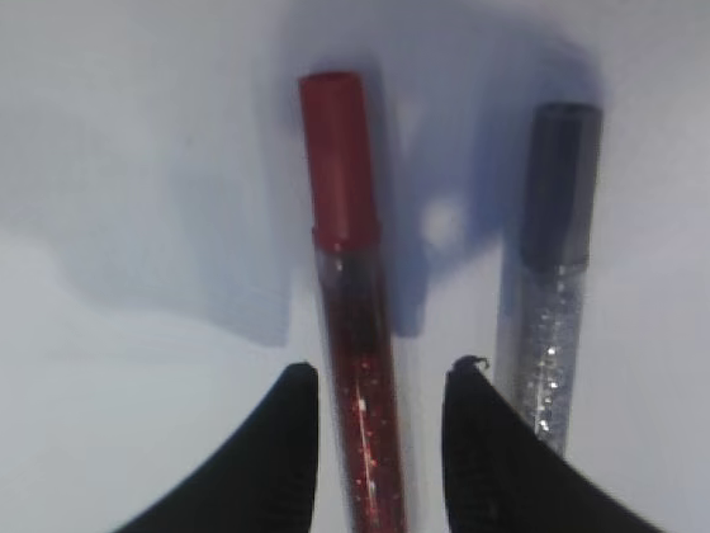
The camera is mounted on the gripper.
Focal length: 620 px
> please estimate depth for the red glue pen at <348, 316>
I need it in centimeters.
Approx. 13 cm.
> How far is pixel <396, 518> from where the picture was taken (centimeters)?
Approx. 15 cm.
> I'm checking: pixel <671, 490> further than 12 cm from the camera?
Yes.
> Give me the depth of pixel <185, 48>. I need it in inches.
Approx. 5 in.
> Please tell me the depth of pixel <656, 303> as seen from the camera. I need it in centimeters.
Approx. 14 cm.
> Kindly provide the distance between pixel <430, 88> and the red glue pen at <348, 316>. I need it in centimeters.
Approx. 5 cm.
